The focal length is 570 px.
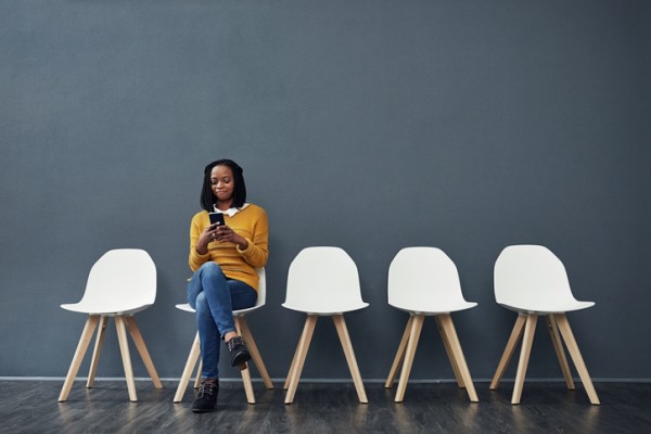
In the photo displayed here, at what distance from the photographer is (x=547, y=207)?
3.57m

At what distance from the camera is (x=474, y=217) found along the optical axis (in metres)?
3.58

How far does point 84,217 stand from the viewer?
12.0 feet

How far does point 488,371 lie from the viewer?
3.46 meters

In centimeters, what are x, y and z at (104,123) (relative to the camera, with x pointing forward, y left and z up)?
(371, 143, 61)

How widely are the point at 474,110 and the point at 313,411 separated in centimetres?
210

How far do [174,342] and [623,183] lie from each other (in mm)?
2971

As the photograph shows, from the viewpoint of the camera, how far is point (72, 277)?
363 centimetres

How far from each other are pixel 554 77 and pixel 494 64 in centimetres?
39

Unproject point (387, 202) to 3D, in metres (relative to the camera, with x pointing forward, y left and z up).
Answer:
(3.60, -0.39, 0.09)

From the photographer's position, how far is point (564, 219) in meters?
3.56

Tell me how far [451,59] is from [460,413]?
2.18 m

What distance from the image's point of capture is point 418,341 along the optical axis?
3.30 m

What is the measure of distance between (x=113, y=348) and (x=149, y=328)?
0.25 meters

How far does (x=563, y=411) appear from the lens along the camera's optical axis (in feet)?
8.86

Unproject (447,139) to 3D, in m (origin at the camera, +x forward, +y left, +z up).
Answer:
(3.62, -0.78, 0.49)

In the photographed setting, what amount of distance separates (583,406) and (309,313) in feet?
4.70

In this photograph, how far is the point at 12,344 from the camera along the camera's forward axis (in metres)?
3.58
